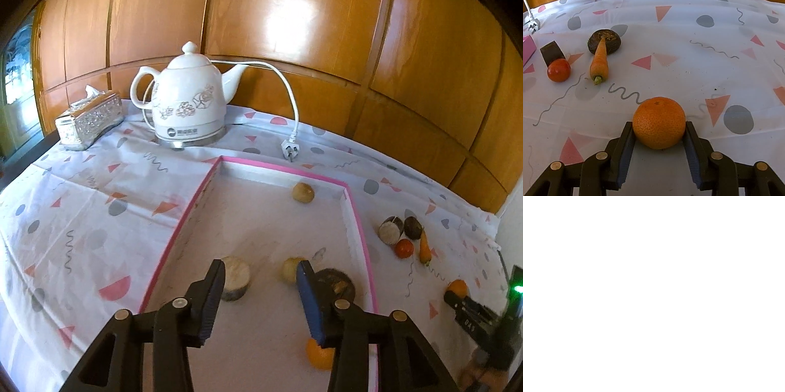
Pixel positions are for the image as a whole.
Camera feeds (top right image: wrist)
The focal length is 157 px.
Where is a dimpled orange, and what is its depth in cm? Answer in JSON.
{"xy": [659, 123], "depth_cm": 10.0}
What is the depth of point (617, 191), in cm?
9.0
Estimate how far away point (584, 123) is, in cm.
12.8
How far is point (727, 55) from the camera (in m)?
0.186
